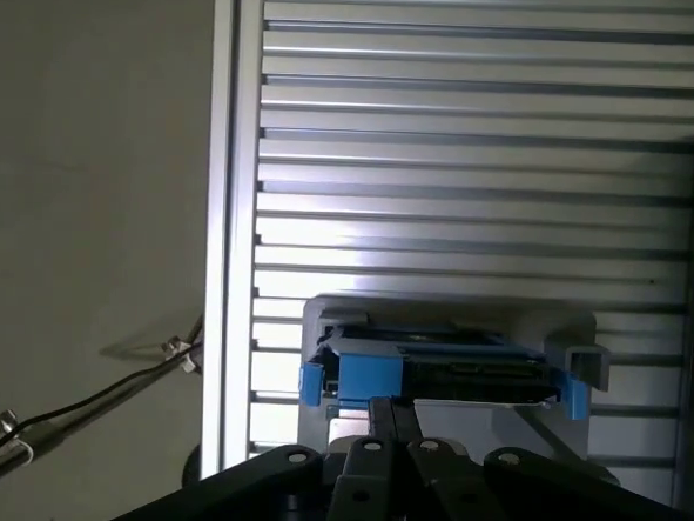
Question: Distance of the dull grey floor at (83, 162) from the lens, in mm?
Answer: About 1172mm.

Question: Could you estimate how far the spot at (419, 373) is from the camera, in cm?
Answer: About 19.4cm.

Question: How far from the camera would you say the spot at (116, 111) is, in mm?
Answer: About 1171mm.

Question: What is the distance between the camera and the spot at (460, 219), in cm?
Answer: About 34.8cm.

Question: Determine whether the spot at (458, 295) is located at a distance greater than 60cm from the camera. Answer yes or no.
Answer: No.

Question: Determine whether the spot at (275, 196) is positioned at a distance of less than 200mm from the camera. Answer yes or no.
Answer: No.

